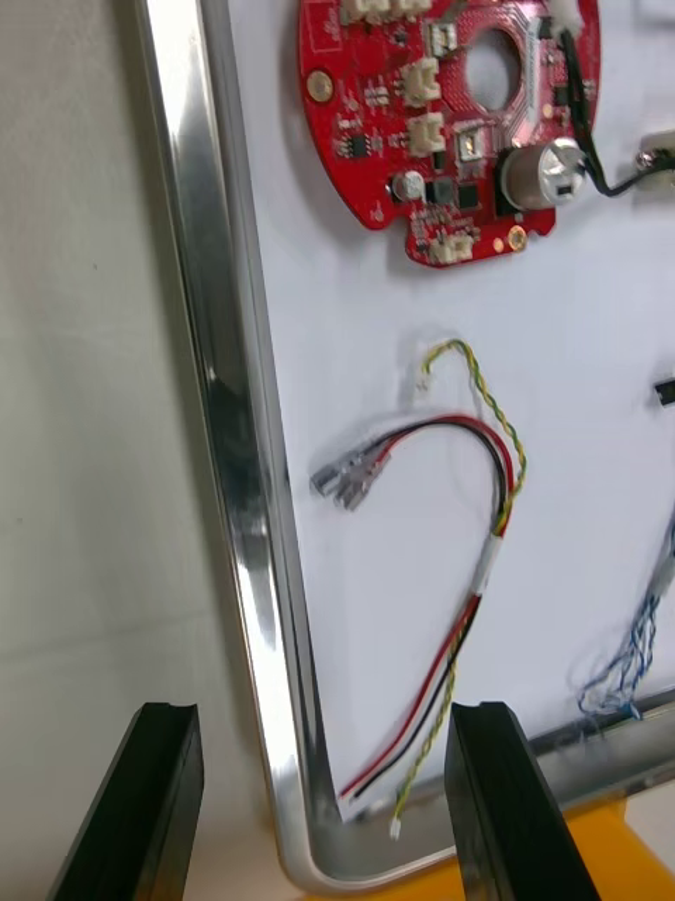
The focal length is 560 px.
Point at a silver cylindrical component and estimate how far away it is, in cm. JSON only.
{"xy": [556, 173], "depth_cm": 14.4}
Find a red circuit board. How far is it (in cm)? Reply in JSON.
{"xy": [357, 107], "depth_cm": 13.6}
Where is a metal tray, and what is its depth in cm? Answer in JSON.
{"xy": [190, 58], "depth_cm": 12.5}
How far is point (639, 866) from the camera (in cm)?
25.3
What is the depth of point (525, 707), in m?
0.247
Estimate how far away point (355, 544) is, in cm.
19.1
